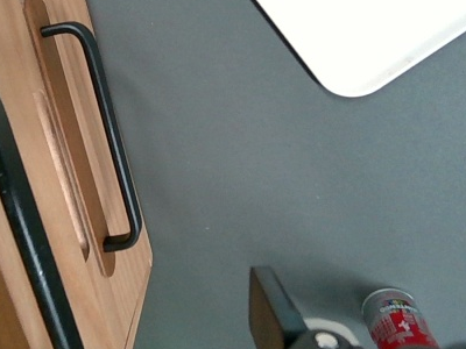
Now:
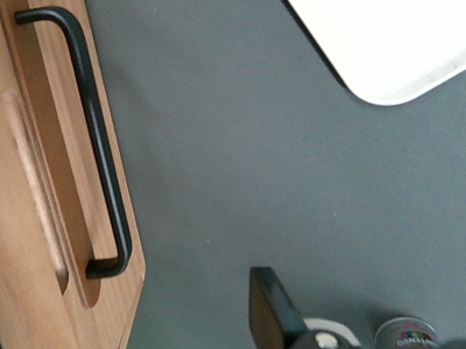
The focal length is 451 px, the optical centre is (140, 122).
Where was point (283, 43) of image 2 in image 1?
[263, 47]
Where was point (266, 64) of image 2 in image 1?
[249, 66]
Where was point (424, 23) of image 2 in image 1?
[381, 25]
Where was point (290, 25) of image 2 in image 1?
[268, 31]
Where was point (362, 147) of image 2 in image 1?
[337, 135]
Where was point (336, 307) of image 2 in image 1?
[325, 283]
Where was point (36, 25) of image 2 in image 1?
[56, 37]
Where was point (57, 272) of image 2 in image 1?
[80, 244]
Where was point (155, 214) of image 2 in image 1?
[158, 205]
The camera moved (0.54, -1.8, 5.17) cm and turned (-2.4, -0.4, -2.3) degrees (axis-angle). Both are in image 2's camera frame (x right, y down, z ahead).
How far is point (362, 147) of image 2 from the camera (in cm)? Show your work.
Match in image 1: (337, 135)
Lens distortion: small
Corrected for the turn = (337, 135) rotated by (2.4, 0.4, 2.3) degrees = (340, 124)
Shift in y = 124 - 147 = -23 px
Pixels from centre = 124 - 122 = 2 px
Depth = (focal length · move down - pixels from centre · move ahead) / shift = (451 · (-1.8) - 2 · 5.17) / (-23) = (-811.8 - 10.34) / (-23) = -822.14 / (-23) = 35.7 cm
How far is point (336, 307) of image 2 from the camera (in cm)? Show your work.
Match in image 1: (325, 283)
Lens distortion: small
Corrected for the turn = (325, 283) rotated by (2.4, 0.4, 2.3) degrees = (320, 270)
Shift in y = 270 - 307 = -37 px
Pixels from centre = 270 - 122 = 148 px
Depth = (focal length · move down - pixels from centre · move ahead) / shift = (451 · (-1.8) - 148 · 5.17) / (-37) = (-811.8 - 765.16) / (-37) = -1576.96 / (-37) = 42.6 cm
